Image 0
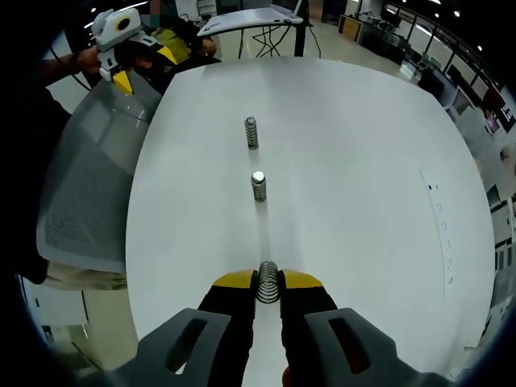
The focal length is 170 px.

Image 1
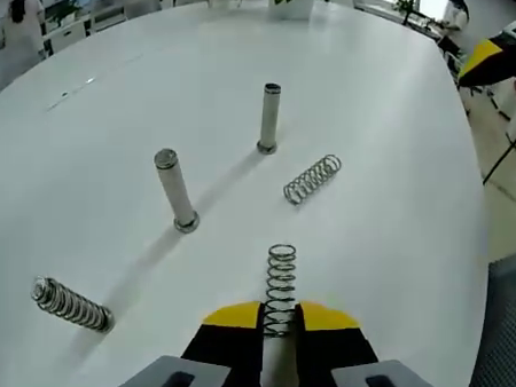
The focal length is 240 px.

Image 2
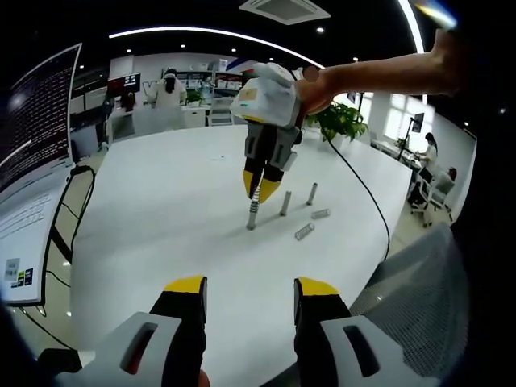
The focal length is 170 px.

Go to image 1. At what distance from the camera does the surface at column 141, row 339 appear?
Estimated at 4.1 in.
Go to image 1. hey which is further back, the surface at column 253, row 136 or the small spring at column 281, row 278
My answer is the surface at column 253, row 136.
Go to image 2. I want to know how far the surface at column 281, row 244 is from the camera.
11.8 in.
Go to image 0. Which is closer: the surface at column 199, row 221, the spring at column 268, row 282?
The nearer one is the spring at column 268, row 282.
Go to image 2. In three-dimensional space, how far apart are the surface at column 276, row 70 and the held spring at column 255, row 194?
approx 7.8 in
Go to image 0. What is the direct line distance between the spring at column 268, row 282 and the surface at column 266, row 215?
That's roughly 4.7 in.
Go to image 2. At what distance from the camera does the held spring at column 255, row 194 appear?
Depth: 11.4 in.
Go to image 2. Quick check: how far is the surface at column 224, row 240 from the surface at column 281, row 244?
They're about 4.1 in apart.
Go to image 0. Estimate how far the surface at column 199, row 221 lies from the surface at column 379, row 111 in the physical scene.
Straight line: 17.6 in.
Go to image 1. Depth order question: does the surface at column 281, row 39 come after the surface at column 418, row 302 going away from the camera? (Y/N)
Y
